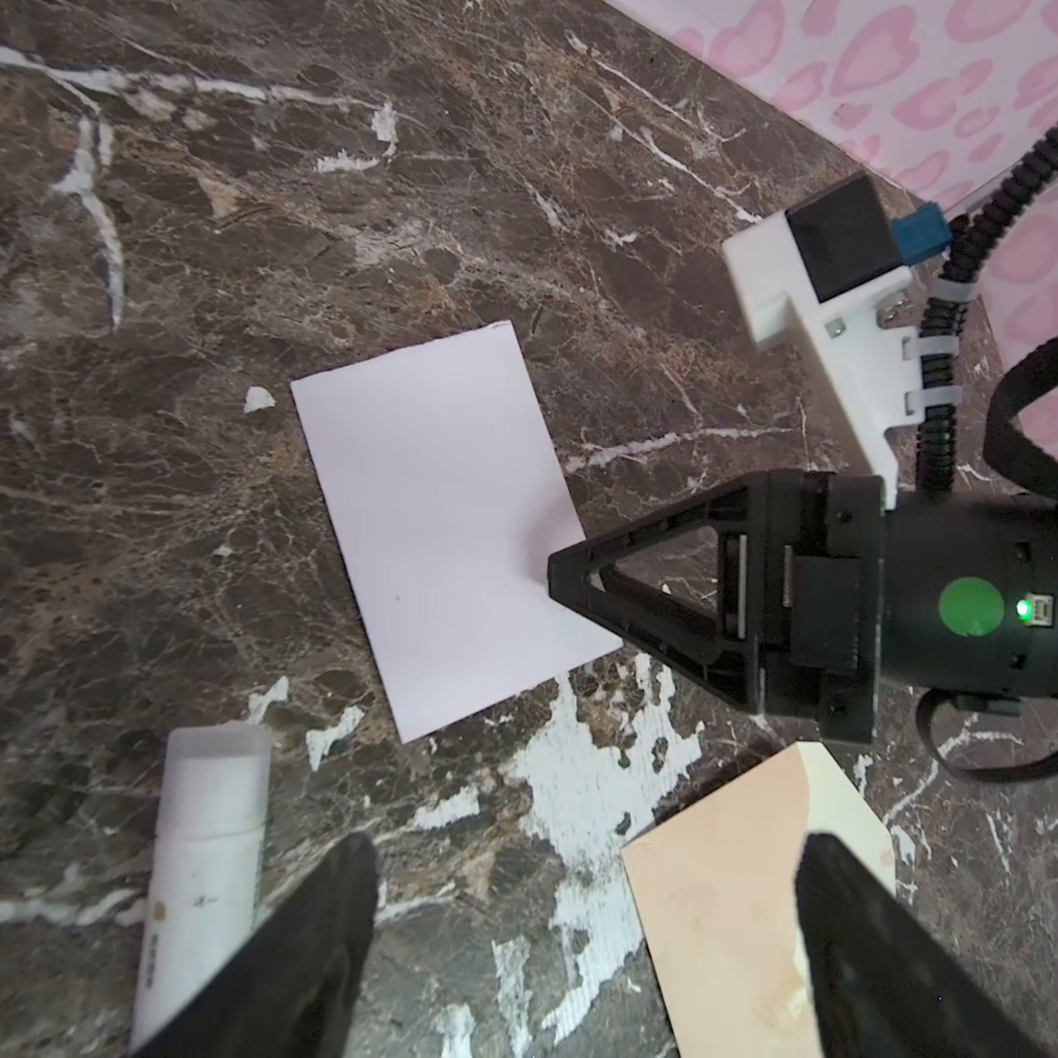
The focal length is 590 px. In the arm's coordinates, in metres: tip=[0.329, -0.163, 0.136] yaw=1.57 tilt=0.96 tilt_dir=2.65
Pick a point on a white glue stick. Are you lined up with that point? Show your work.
White glue stick: pixel (211, 824)
Where the gripper would land if it went straight down: (358, 813)
Offset right in the image ≈ -0.044 m
Offset up in the image ≈ 0.001 m
Image right, in the arm's axes = (cos(yaw), sin(yaw)) = (cos(1.57), sin(1.57)) = (0.001, 1.000)
Image up, in the arm's axes = (-sin(yaw), cos(yaw)) = (-1.000, 0.001)
Move = offset right × image right + offset up × image up = -0.044 × (0.001, 1.000) + 0.001 × (-1.000, 0.001) = (-0.001, -0.044) m
Target = tip + move = (0.329, -0.163) + (-0.001, -0.044) = (0.328, -0.207) m
Length of the move = √((-0.001)² + (-0.044)²) = 0.044 m
Lined up (within 0.02 m)? 0.044 ≥ 0.02, so no
